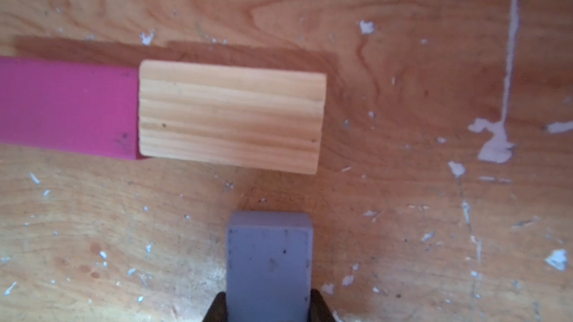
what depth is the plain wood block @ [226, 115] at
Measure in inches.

3.1

